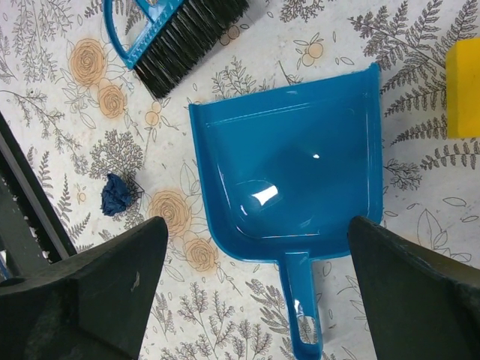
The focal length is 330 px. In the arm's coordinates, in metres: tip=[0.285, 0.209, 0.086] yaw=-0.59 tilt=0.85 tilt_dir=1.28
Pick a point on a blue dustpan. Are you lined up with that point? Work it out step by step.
Blue dustpan: pixel (287, 140)
Going straight down, the gripper lands at: (296, 201)
Error right in the picture ≈ -0.005 m
Error up in the picture ≈ 0.042 m
Picture right, in the arm's axes = (cos(yaw), sin(yaw)) = (cos(-0.59), sin(-0.59)) = (0.831, -0.556)
Picture up, in the arm's axes = (-sin(yaw), cos(yaw)) = (0.556, 0.831)
Move = error right × picture right + error up × picture up = -0.005 × (0.831, -0.556) + 0.042 × (0.556, 0.831) = (0.019, 0.038) m
Target = tip + move = (0.285, 0.209) + (0.019, 0.038) = (0.304, 0.247) m
Length of the move = √(0.019² + 0.038²) = 0.042 m
Lined up (within 0.02 m)? 0.042 ≥ 0.02, so no
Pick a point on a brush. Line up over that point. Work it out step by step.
Brush: pixel (188, 22)
Going straight down, the gripper lands at: (296, 201)
Error right in the picture ≈ -0.068 m
Error up in the picture ≈ 0.122 m
Picture right, in the arm's axes = (cos(yaw), sin(yaw)) = (cos(-0.59), sin(-0.59)) = (0.831, -0.556)
Picture up, in the arm's axes = (-sin(yaw), cos(yaw)) = (0.556, 0.831)
Move = error right × picture right + error up × picture up = -0.068 × (0.831, -0.556) + 0.122 × (0.556, 0.831) = (0.011, 0.139) m
Target = tip + move = (0.285, 0.209) + (0.011, 0.139) = (0.296, 0.348) m
Length of the move = √(0.011² + 0.139²) = 0.139 m
Already lined up (within 0.02 m)? 0.139 ≥ 0.02, so no
